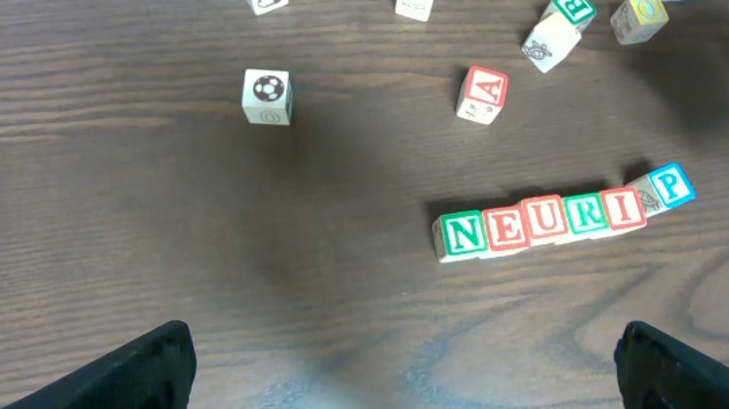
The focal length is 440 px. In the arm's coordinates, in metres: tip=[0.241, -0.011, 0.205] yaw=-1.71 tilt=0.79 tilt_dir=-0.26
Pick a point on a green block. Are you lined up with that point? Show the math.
Green block: at (585, 213)
Going straight down, the gripper lands at: (360, 342)
Gap right in the image ≈ 0.154 m
Gap up in the image ≈ 0.089 m
Image right, in the arm's axes = (cos(yaw), sin(yaw)) = (cos(-1.71), sin(-1.71)) = (-0.139, -0.990)
Image up, in the arm's axes = (-sin(yaw), cos(yaw)) = (0.990, -0.139)
Move = gap right × image right + gap up × image up = 0.154 × (-0.139, -0.990) + 0.089 × (0.990, -0.139) = (0.067, -0.165) m
Goal = tip + move = (0.241, -0.011) + (0.067, -0.165) = (0.308, -0.176) m
Distance to move = √(0.067² + (-0.165)²) = 0.178 m
Lined up (within 0.02 m)? 0.178 ≥ 0.02, so no
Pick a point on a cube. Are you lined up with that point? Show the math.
Cube: at (267, 91)
Going straight down, the gripper lands at: (360, 342)
Gap right in the image ≈ -0.074 m
Gap up in the image ≈ 0.167 m
Image right, in the arm's axes = (cos(yaw), sin(yaw)) = (cos(-1.71), sin(-1.71)) = (-0.139, -0.990)
Image up, in the arm's axes = (-sin(yaw), cos(yaw)) = (0.990, -0.139)
Move = gap right × image right + gap up × image up = -0.074 × (-0.139, -0.990) + 0.167 × (0.990, -0.139) = (0.176, 0.050) m
Goal = tip + move = (0.241, -0.011) + (0.176, 0.050) = (0.417, 0.039) m
Distance to move = √(0.176² + 0.050²) = 0.183 m
Lined up (within 0.02 m)? 0.183 ≥ 0.02, so no
